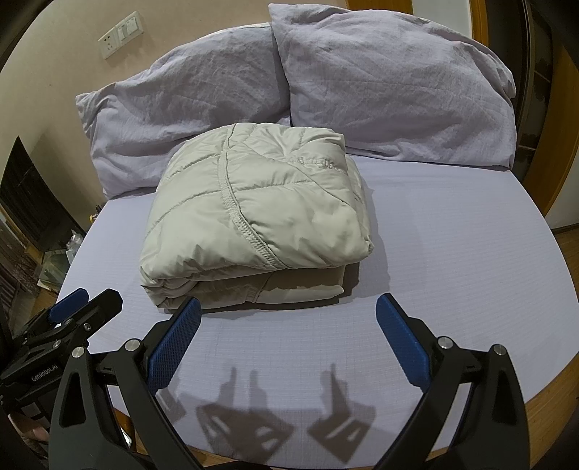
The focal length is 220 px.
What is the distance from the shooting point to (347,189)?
23.1cm

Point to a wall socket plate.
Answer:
[121, 32]

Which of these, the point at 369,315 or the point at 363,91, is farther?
the point at 363,91

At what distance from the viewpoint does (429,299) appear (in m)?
0.223

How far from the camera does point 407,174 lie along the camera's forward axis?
0.371 meters

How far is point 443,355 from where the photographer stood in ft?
0.182

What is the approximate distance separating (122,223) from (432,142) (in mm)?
730

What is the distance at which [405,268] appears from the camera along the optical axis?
0.258 metres

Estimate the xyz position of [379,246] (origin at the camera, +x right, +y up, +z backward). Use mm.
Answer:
(124, -18, -287)

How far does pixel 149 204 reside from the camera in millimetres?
476

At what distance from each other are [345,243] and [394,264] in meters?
0.111

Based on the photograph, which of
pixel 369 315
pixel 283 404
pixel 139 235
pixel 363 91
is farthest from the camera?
pixel 139 235

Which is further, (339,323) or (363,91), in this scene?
(363,91)

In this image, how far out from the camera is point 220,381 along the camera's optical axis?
0.683 ft

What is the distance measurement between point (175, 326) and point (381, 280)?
0.785ft

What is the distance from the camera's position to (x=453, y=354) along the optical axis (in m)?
0.053

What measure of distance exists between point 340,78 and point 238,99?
20.5 cm

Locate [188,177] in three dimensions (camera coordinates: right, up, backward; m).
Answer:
(-0.126, 0.072, -0.263)
